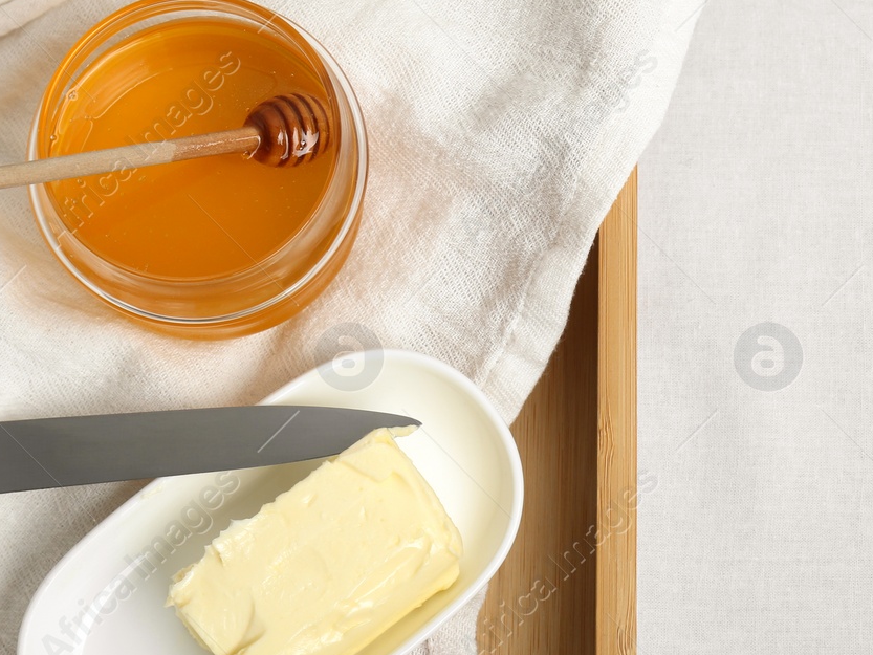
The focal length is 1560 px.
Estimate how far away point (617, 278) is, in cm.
50.7
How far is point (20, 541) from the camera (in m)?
0.479
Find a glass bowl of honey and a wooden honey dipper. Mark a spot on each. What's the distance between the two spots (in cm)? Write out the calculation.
Glass bowl of honey: pixel (212, 201), depth ≈ 47.1 cm
Wooden honey dipper: pixel (254, 139), depth ≈ 45.7 cm
Difference across the image ≈ 2.4 cm
Depth difference = 47.1 - 45.7 = 1.4 cm
Straight-line distance = sqrt(difference across the image^2 + depth difference^2) = sqrt(2.4^2 + 1.4^2) = 2.8 cm
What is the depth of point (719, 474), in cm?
54.9
